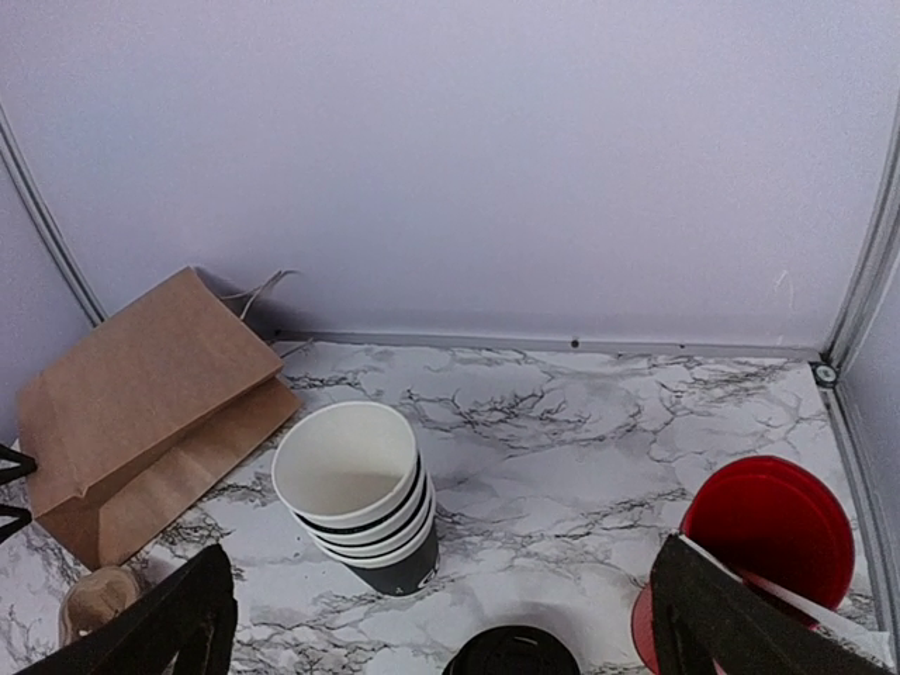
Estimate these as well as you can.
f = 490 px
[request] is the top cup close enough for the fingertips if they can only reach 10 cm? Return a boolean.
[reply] false
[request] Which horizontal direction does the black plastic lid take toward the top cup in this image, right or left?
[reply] left
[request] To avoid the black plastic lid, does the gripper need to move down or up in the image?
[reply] up
